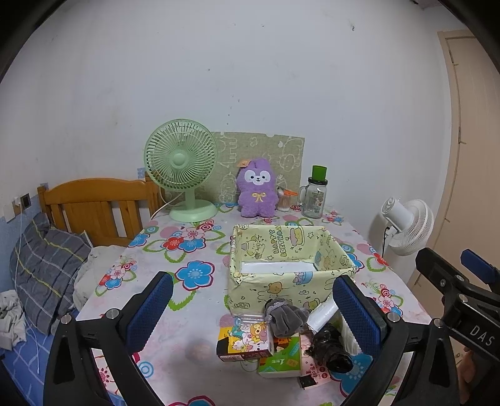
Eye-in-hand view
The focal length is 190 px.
Is the width of the purple plush above 30 cm? Write 1 for yes and 0 for no.
Answer:
0
Of the two, the yellow cartoon-print box at column 296, row 264 and the purple plush, which is closest to the camera?
Answer:
The yellow cartoon-print box
how far apart the green fan at column 181, row 148 and the purple plush at column 256, row 181
Answer:
27.5 cm
